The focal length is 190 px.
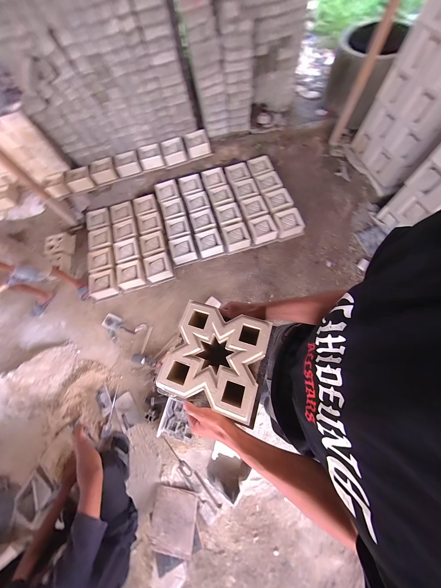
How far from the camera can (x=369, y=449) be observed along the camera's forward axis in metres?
0.188

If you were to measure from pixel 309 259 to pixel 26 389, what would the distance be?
2484mm

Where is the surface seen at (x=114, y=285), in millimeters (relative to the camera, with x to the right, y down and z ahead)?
(-920, -71, 1635)

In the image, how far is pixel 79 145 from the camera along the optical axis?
1.759 m

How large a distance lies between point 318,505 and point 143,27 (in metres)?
2.308

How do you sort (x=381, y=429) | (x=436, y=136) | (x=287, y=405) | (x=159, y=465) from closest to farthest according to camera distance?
1. (x=381, y=429)
2. (x=287, y=405)
3. (x=159, y=465)
4. (x=436, y=136)

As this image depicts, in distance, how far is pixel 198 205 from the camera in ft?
6.185

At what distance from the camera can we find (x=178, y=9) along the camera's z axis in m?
1.262

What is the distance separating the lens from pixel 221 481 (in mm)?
1164

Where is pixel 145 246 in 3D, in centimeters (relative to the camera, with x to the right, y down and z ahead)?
(-69.1, -43.9, 172.4)

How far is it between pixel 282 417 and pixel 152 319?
4.515 ft

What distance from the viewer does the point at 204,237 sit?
170.2 centimetres

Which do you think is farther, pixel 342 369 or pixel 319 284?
pixel 319 284

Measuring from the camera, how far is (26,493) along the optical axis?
1.141 m

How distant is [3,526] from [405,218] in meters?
3.742

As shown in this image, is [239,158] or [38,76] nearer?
[38,76]

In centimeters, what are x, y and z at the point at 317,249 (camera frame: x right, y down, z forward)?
(91.7, -42.5, 177.9)

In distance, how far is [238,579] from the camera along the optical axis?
998mm

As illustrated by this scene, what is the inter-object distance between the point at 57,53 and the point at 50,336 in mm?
2024

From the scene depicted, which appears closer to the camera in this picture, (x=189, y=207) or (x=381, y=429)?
(x=381, y=429)

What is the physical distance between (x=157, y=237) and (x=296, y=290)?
1351mm

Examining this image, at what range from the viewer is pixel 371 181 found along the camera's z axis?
2.003 m

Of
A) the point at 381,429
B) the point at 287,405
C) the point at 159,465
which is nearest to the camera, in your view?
the point at 381,429
